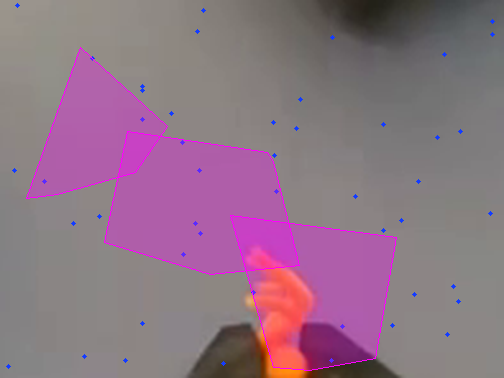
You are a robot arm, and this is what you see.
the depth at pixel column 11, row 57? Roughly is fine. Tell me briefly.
Depth: 237 mm.
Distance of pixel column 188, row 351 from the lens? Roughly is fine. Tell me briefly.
Depth: 180 mm.
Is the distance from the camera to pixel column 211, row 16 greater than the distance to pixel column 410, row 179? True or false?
True
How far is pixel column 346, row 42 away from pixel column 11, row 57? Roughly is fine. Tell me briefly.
Just about 97 mm.
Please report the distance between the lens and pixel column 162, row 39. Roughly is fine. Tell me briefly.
Depth: 225 mm.
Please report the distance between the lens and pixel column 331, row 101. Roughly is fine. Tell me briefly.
202 mm.
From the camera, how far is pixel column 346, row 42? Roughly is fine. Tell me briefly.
It's about 209 mm away.
